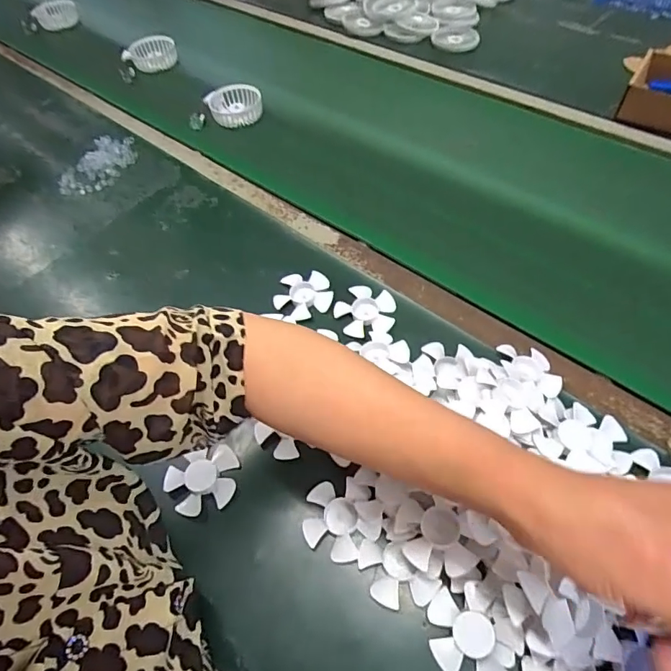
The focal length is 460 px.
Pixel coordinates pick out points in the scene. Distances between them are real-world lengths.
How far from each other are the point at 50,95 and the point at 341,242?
0.68 metres

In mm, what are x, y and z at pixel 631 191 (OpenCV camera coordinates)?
(424, -205, 652)

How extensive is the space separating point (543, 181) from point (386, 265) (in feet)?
1.00

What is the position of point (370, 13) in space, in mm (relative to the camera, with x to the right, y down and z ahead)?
(69, -634, 897)

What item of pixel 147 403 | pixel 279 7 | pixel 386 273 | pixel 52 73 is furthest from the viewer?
pixel 279 7

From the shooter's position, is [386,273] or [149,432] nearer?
[149,432]

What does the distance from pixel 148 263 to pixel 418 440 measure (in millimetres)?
485

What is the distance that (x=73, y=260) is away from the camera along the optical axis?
630 millimetres

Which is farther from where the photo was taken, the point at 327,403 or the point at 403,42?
the point at 403,42

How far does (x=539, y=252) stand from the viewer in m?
0.58

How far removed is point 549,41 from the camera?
856 millimetres

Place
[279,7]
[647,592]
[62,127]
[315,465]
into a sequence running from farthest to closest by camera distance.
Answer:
[279,7] > [62,127] > [315,465] > [647,592]

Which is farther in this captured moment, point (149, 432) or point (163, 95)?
point (163, 95)

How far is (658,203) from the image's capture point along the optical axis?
63.4 centimetres

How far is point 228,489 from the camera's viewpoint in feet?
1.46

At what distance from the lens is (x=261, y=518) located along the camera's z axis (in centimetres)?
43.6

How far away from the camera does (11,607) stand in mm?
225

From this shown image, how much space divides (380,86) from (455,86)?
0.455 feet

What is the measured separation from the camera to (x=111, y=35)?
3.224 ft

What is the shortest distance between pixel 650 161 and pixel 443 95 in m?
0.34

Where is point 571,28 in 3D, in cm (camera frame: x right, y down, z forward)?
(46.1, -60.1, 89.2)

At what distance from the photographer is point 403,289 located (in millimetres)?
555

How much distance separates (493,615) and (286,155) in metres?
0.67
